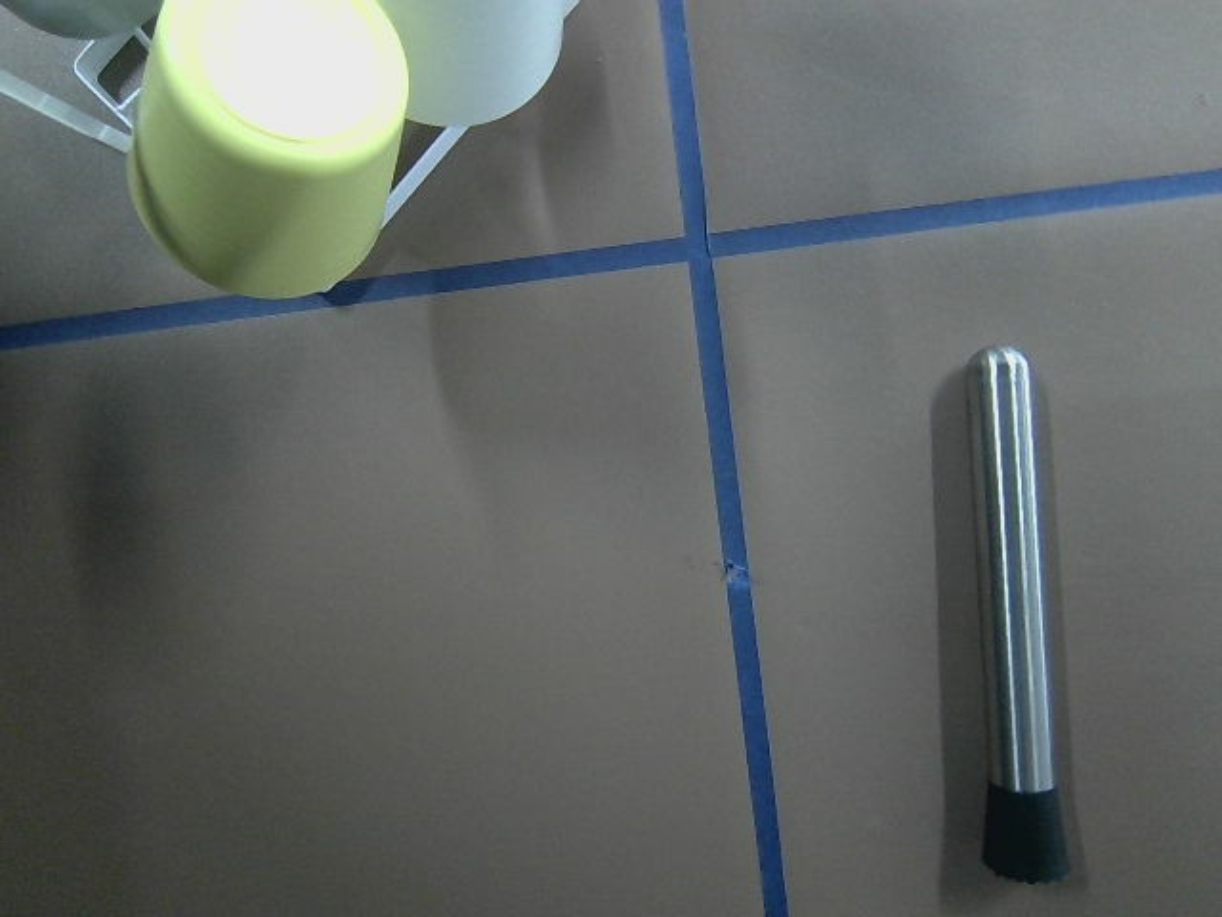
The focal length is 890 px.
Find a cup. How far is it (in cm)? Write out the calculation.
Location: (273, 100)
Edges: (139, 114), (394, 163)
Span in the image = sqrt((394 - 139)^2 + (163 - 114)^2) = 260 px
Actual span ≈ 6.3 cm
Depth = focal length * actual span / span in the image = 890 * 6.3 / 260 = 21.6 cm
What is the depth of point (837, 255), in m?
0.36
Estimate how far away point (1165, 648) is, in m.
0.36
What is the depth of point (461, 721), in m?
0.37
